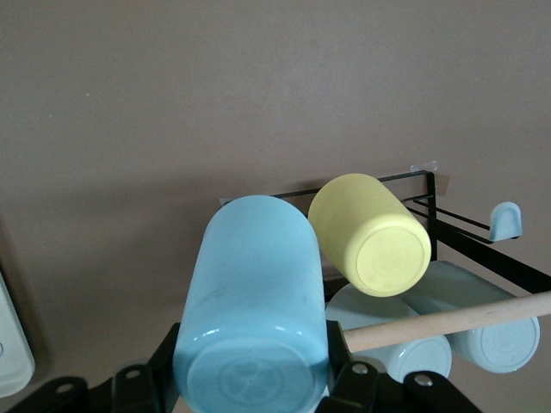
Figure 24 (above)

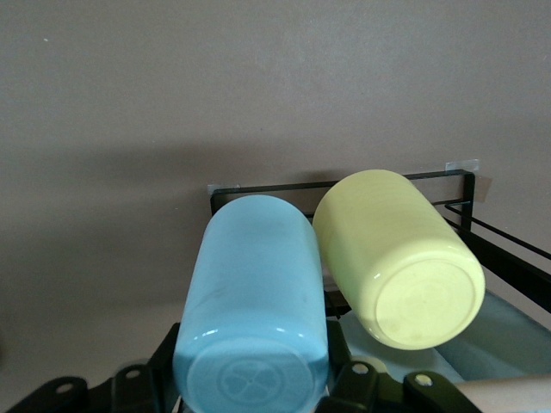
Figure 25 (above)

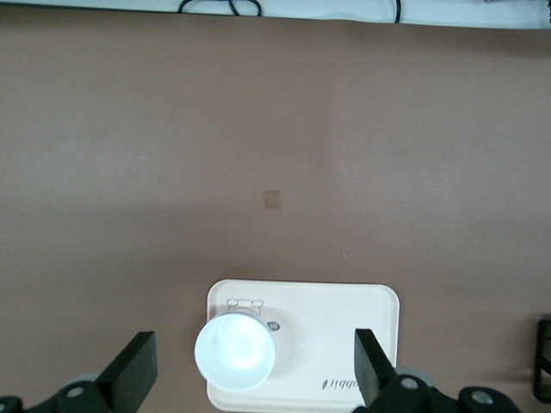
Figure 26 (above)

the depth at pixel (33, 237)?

That's 550 mm.

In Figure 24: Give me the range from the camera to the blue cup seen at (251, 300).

Somewhere near 120 mm.

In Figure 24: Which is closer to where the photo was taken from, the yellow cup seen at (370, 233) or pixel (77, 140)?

The closer one is the yellow cup seen at (370, 233).

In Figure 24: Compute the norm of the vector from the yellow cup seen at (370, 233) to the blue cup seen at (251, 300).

102 mm

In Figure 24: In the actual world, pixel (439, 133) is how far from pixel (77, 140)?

approx 370 mm

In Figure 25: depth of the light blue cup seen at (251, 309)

Somewhere near 118 mm.

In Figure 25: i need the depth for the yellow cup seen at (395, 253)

I'd estimate 135 mm.

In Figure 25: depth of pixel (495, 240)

324 mm or so.

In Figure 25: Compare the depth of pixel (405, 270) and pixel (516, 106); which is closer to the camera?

Looks like pixel (405, 270).

